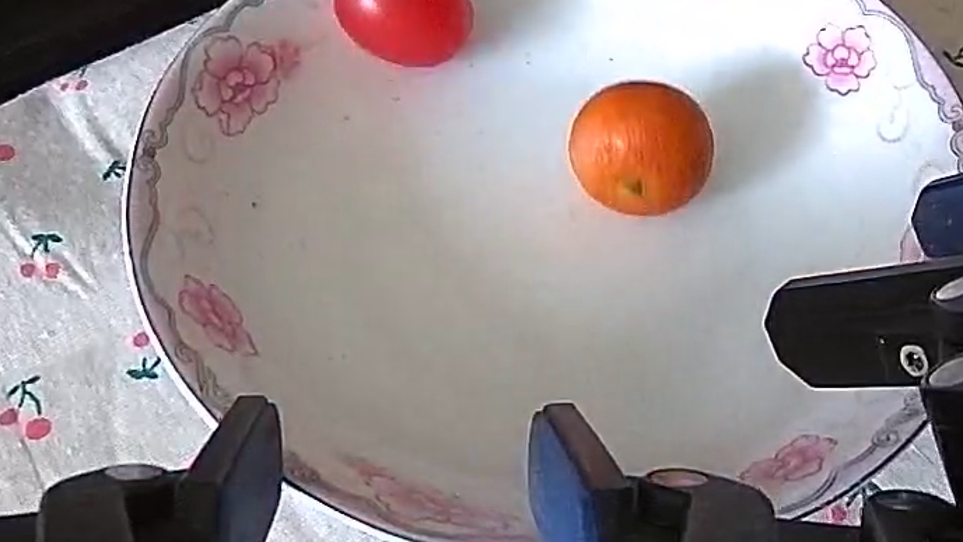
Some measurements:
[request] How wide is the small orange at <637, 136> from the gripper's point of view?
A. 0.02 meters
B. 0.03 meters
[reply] B
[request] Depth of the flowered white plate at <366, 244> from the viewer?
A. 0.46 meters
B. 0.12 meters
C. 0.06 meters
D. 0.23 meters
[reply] D
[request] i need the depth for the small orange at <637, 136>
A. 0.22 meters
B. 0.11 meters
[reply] A
